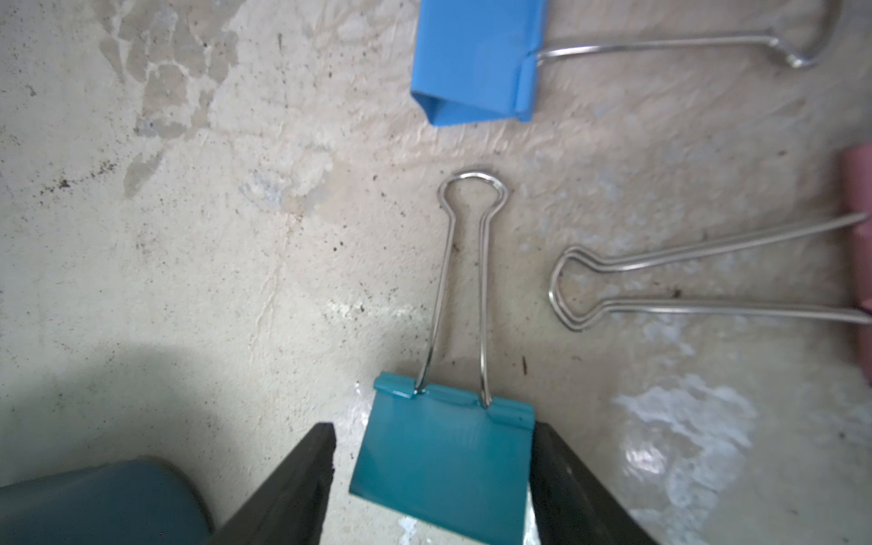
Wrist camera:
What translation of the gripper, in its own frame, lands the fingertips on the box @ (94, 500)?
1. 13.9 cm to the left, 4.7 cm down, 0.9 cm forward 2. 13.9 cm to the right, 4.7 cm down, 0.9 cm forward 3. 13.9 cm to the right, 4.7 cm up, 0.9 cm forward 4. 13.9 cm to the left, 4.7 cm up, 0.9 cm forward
1. 13.9 cm to the left, 4.7 cm down, 0.9 cm forward
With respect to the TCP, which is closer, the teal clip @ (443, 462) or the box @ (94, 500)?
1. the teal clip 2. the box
1. the teal clip
